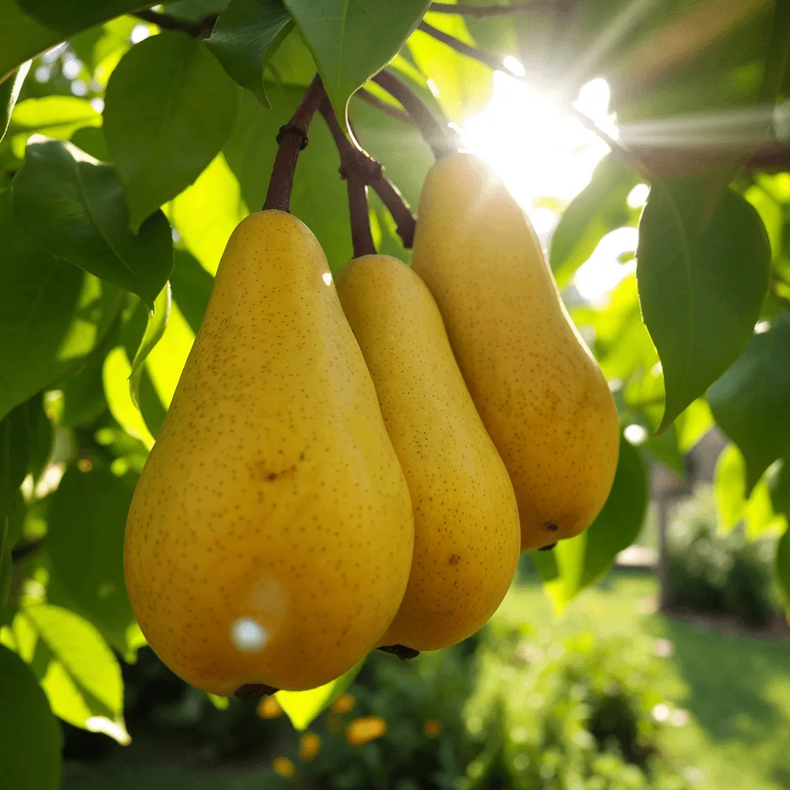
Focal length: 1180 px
Prompt: I want the one farther from the camera, the green leaf at column 698, row 286 or the yellow pear at column 271, row 483.
A. the yellow pear
B. the green leaf
Response: B.

Prompt: How wide is the green leaf at column 698, row 286 from the gripper's point of view?
A. 1.9 cm
B. 4.0 cm
C. 2.7 cm
Response: B.

Prompt: Actual length of the green leaf at column 698, row 286, please.
A. 7.8 cm
B. 12.9 cm
C. 21.4 cm
D. 4.7 cm
Response: A.

Prompt: 4.3 cm: is the yellow pear at column 271, row 483 wider than that?
A. No
B. Yes
Response: B.

Prompt: How long is the yellow pear at column 271, row 483, measured along its longest visible side?
A. 23.2 cm
B. 12.3 cm
Response: B.

